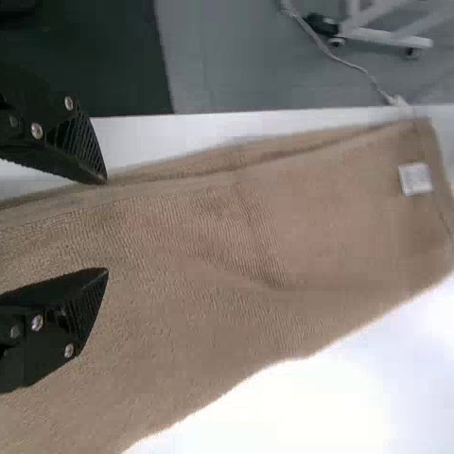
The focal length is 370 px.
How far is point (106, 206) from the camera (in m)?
0.23
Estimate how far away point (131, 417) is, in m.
0.23
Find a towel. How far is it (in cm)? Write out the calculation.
Position in the image: (213, 245)
Opposite edges: (154, 163), (212, 401)
Size in pixels = sqrt((212 - 154)**2 + (401 - 163)**2) = 245 px
Actual size ~ 17.1 cm
Distance from the camera = focal length * actual size / size in pixels = 370 * 17.1 / 245 = 25.8 cm
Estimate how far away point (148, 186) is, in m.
0.24
